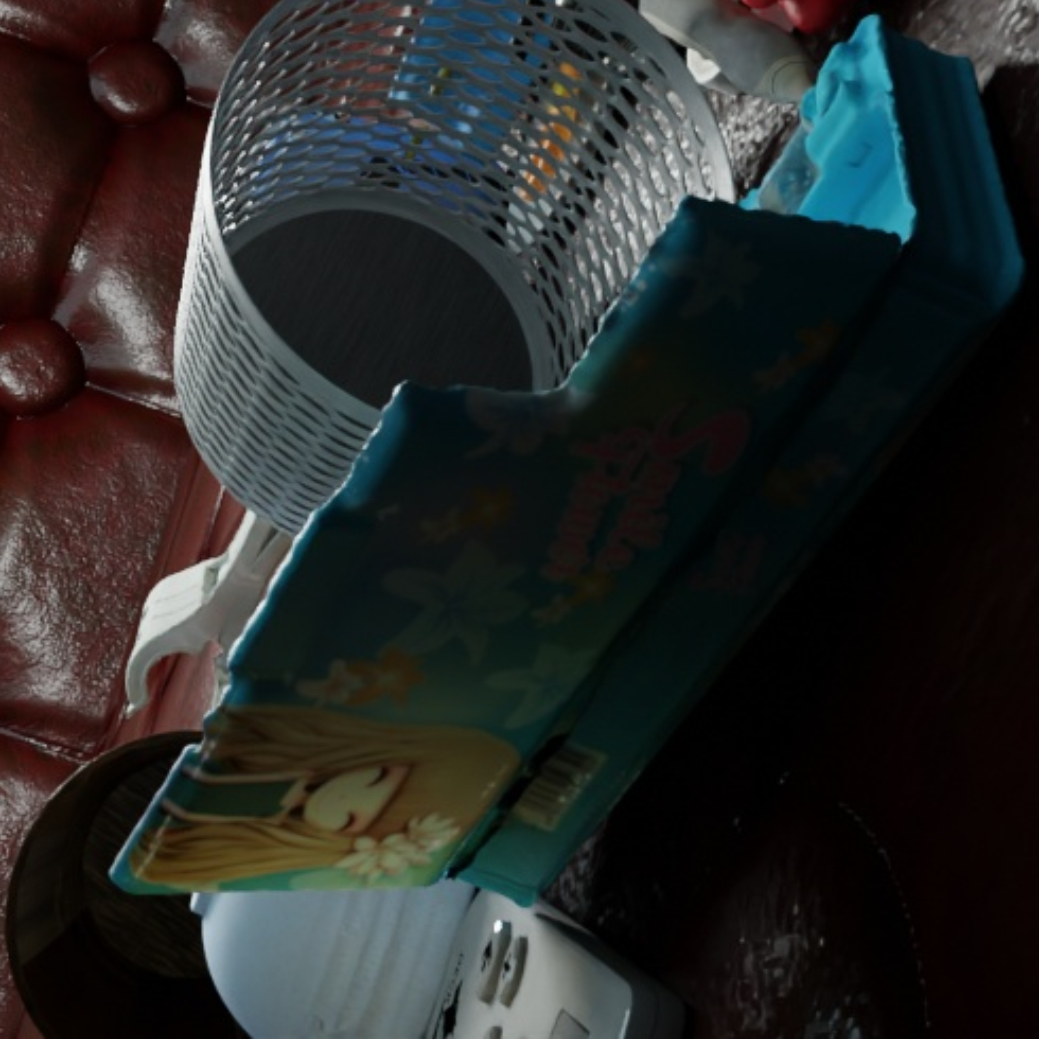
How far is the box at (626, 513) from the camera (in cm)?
43.7
